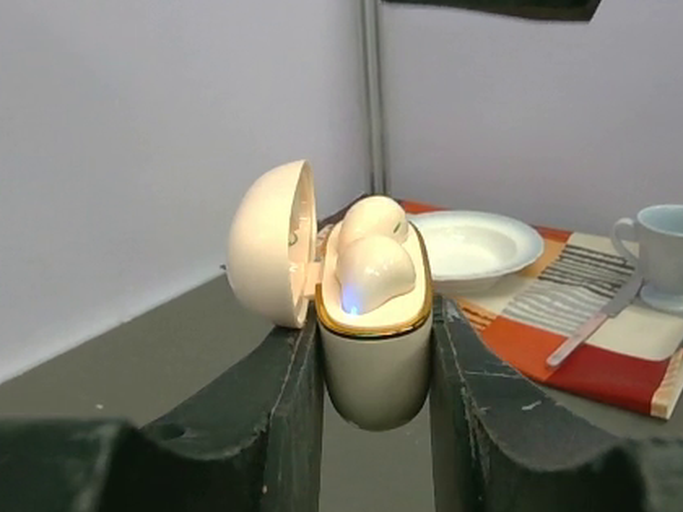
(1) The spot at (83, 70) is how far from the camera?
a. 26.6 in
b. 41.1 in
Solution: a
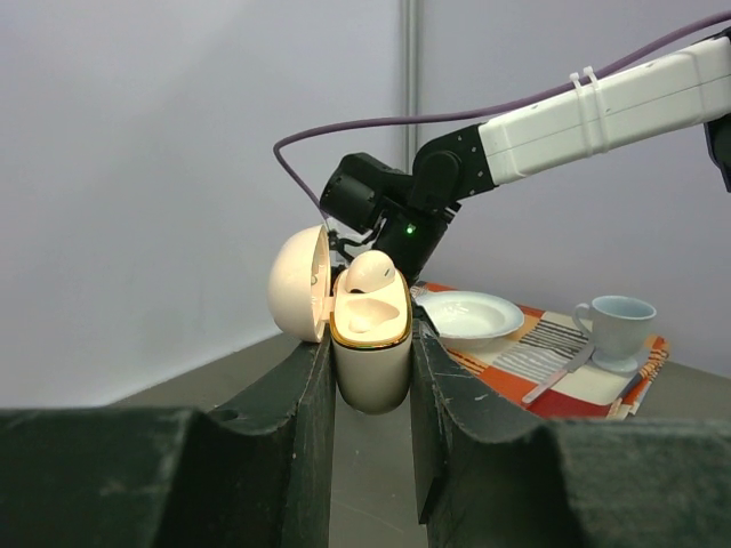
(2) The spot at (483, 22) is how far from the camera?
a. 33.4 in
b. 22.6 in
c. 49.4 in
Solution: a
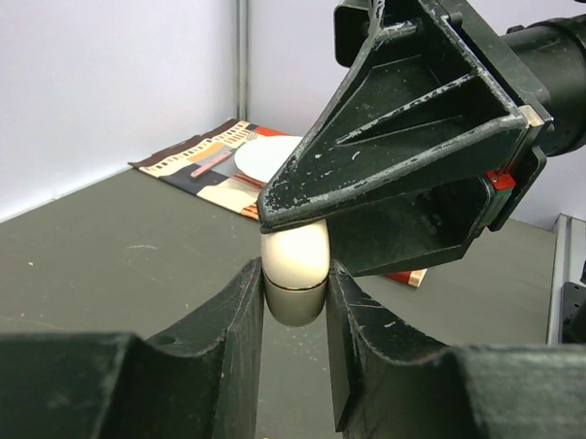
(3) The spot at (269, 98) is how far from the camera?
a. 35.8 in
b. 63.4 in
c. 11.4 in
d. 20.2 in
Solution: a
